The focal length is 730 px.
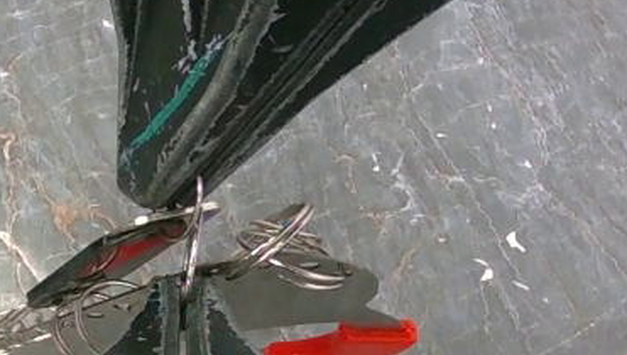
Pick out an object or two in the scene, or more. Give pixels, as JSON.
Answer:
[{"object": "chain", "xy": [4, 342]}, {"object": "wire ring", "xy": [196, 223]}]

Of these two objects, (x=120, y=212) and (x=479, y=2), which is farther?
(x=479, y=2)

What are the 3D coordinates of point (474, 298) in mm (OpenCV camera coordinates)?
(73, 57, 354)

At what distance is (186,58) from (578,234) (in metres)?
0.32

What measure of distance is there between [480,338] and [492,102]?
13.2cm

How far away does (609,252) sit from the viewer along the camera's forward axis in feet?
1.28

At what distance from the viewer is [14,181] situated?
0.31 metres

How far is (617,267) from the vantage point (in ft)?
1.27

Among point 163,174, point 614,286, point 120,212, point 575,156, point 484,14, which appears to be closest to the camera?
point 163,174

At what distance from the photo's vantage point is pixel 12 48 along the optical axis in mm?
335

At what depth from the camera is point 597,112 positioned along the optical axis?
43.0 centimetres

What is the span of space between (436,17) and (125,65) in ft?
1.05

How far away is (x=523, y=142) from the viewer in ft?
1.33

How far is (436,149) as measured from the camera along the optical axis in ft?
1.26

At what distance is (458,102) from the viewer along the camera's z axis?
1.324 ft

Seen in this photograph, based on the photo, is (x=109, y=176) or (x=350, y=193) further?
(x=350, y=193)

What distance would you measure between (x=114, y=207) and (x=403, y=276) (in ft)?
0.45

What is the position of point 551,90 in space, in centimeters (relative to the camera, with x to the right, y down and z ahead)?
(12.7, -4.7, 42.7)
